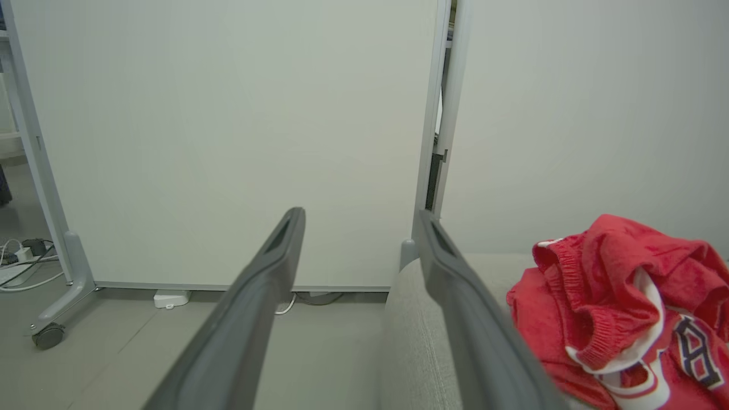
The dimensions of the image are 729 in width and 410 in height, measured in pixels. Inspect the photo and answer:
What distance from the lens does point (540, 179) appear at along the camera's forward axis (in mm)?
741

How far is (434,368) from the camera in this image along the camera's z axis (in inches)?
12.15

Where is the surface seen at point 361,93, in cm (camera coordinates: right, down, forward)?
(-0.1, -25.9, 65.6)

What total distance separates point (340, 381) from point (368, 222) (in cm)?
39.2

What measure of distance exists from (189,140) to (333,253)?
471 millimetres

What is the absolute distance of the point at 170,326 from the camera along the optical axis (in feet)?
2.52

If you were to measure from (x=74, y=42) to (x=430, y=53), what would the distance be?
811mm

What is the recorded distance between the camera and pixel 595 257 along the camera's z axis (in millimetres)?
251

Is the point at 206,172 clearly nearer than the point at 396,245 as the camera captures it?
Yes

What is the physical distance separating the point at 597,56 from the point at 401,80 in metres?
0.47

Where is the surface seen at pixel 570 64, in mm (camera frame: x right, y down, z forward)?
(492, -328, 637)

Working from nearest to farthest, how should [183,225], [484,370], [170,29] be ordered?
[484,370] → [170,29] → [183,225]

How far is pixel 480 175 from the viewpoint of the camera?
0.73 meters

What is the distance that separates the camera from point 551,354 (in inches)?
9.94

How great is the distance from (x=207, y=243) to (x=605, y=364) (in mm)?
848

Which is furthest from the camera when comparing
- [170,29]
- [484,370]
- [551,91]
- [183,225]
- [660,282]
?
[183,225]

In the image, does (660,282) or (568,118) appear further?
(568,118)

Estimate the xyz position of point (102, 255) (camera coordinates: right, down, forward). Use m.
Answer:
(-0.755, 0.151, 0.779)

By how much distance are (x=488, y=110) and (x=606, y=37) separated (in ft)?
1.02

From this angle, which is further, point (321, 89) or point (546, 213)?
point (546, 213)

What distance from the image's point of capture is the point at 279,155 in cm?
69.9

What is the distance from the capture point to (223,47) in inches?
24.01

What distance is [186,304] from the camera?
85.5 centimetres
